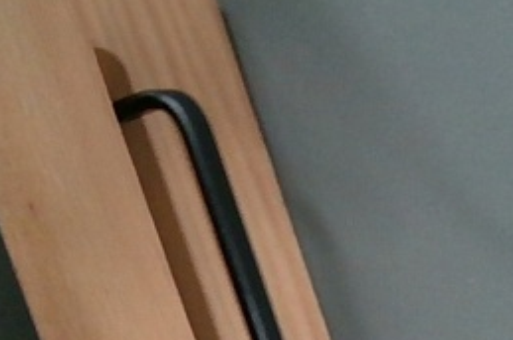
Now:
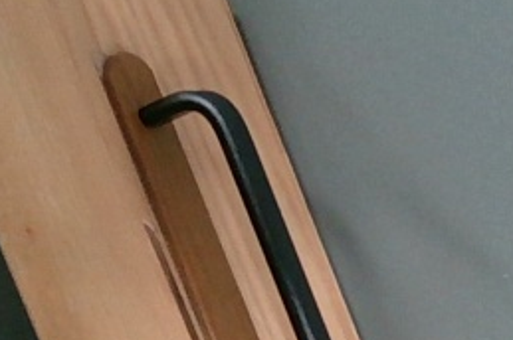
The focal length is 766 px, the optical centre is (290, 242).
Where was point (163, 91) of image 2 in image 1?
[134, 88]
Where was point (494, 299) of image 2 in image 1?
[460, 302]
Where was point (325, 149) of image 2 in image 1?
[304, 146]
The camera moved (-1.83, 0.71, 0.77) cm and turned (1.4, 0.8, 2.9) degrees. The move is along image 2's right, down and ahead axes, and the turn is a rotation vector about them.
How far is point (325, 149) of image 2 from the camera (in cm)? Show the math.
In image 1: (304, 146)
Lens distortion: small
With the camera's turn undone = (304, 146) rotated by (-1.4, -0.8, -2.9) degrees = (289, 165)
Parallax in x = 289 - 325 = -36 px
Pixels from centre = 289 - 290 = -1 px
Depth = (focal length * move right - pixels from centre * move ahead) / parallax = (766 * (-1.83) - (-1) * 0.77) / (-36) = (-1401.78 - (-0.77)) / (-36) = -1401.01 / (-36) = 38.9 cm
